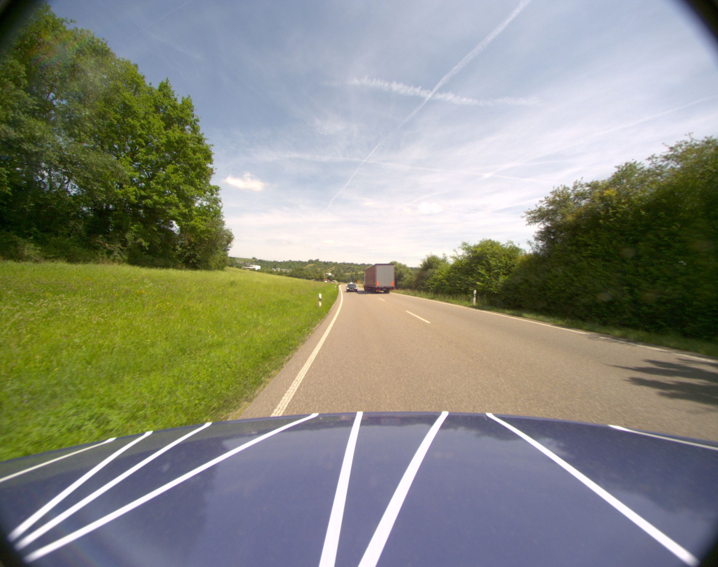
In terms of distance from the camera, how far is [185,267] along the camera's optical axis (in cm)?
3105

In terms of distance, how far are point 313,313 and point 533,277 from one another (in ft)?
36.3

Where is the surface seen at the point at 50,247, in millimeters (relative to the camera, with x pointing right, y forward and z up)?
(-19127, 15558, 2402)

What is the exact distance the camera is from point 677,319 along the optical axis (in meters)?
6.89

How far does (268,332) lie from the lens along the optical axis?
9.26 metres

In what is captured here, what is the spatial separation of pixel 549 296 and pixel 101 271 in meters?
25.0

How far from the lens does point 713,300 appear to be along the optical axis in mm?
6263

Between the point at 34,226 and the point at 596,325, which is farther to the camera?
the point at 34,226

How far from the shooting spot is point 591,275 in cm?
941

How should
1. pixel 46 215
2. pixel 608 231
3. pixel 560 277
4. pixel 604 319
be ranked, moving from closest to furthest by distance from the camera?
pixel 604 319 < pixel 608 231 < pixel 560 277 < pixel 46 215

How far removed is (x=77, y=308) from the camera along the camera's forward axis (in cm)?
742

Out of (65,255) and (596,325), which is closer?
(596,325)

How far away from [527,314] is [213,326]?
13.7 meters

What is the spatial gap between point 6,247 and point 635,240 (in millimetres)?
28209

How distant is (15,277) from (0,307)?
689cm

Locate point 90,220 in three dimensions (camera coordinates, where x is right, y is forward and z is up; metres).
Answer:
(-19.77, 18.44, 4.82)

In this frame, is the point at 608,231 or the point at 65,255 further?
the point at 65,255

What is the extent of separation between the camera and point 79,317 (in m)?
6.66

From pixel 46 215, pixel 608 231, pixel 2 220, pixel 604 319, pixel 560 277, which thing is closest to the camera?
pixel 604 319

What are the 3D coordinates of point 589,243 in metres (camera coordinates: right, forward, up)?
(9.21, 10.14, 1.72)

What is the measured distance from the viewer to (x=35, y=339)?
496cm

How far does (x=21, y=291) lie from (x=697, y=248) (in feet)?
64.4

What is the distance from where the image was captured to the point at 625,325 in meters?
8.04
